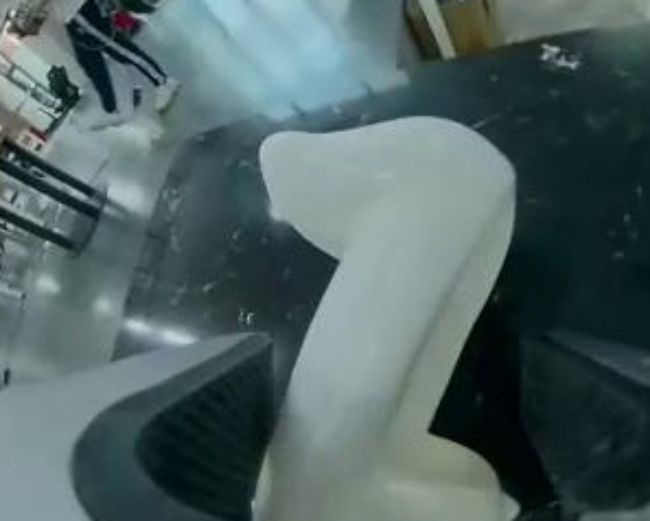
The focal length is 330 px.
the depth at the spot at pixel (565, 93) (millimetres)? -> About 138 mm.
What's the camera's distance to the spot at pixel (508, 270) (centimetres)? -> About 14.2 cm.
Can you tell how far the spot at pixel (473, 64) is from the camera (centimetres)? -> About 17.8 cm.
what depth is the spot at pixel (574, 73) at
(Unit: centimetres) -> About 13.6 cm.
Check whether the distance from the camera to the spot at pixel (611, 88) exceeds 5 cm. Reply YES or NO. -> YES.
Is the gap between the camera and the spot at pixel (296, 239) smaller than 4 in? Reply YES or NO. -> NO.
